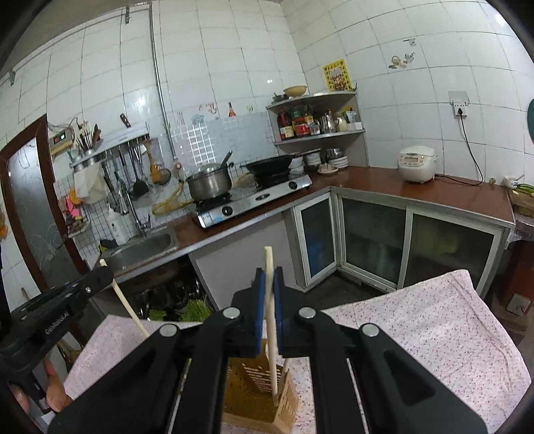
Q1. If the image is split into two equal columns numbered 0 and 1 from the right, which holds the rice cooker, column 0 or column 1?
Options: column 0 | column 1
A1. column 0

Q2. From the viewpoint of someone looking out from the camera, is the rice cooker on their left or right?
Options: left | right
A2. right

